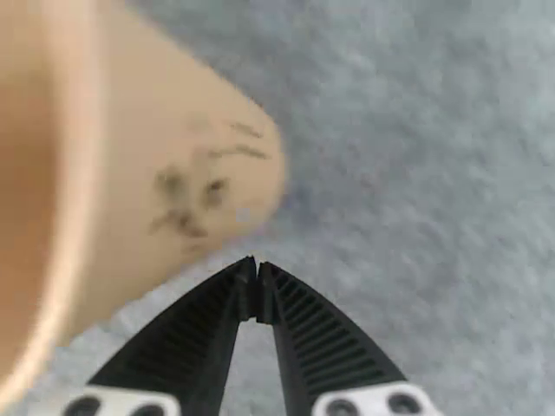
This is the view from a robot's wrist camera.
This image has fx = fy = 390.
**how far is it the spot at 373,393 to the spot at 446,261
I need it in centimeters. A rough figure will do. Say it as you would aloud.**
ten centimetres

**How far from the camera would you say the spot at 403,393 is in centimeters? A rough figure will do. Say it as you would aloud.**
seven centimetres

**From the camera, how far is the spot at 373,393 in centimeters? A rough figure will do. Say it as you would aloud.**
seven centimetres

